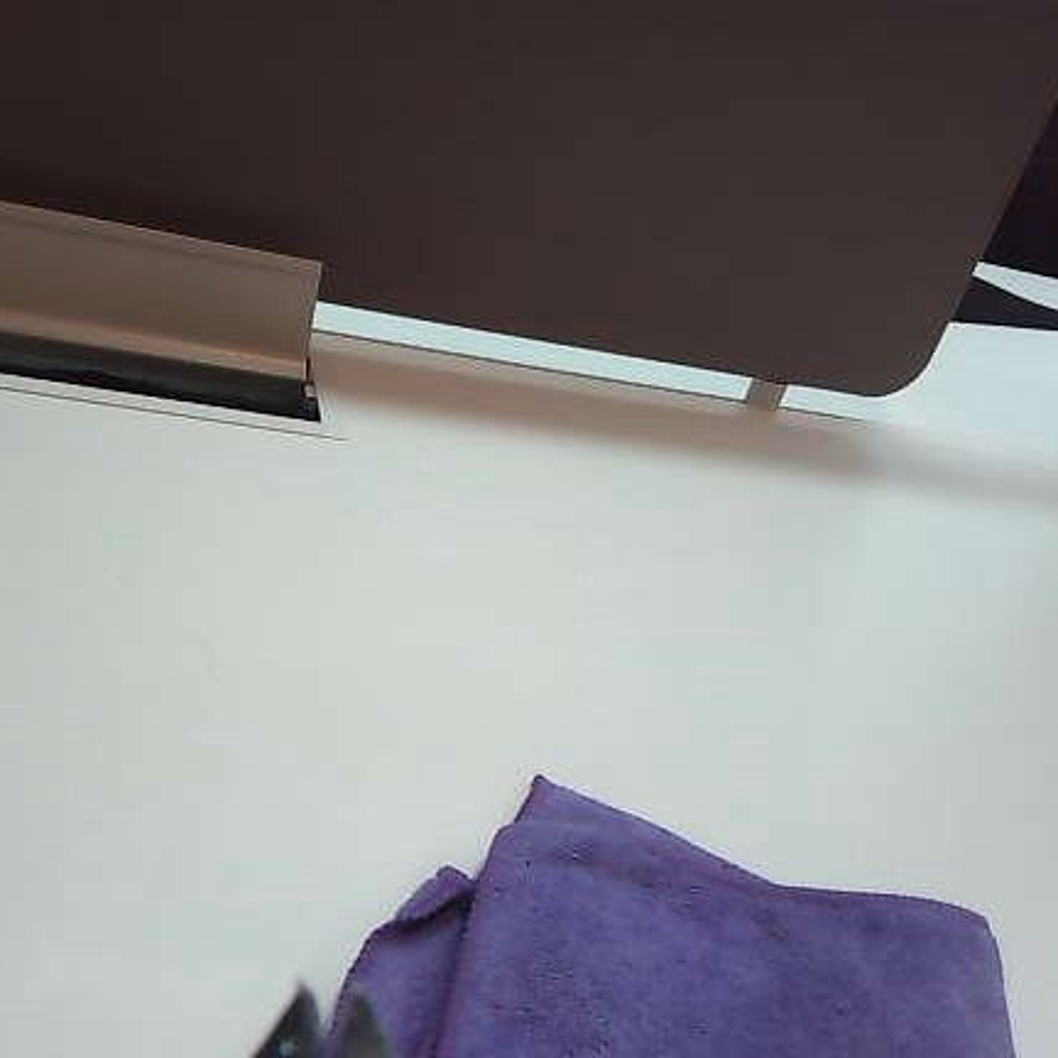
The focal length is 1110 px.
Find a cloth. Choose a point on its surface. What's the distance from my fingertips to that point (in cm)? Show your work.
Where the fingertips would meet: at (328, 1036), depth ≈ 9.5 cm
Cloth: at (625, 1005), depth ≈ 27.4 cm
Forward = object depth - fingertip depth = 27.4 - 9.5 = 17.9 cm
Right of the fingertips ≈ 5.6 cm
Down from the fingertips ≈ 6.4 cm
Straight-line distance = √(forward² + right² + down²) = √(17.9² + 5.6² + 6.4²) = 19.8 cm
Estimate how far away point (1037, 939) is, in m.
0.349
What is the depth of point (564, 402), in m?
0.671
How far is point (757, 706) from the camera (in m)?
0.428
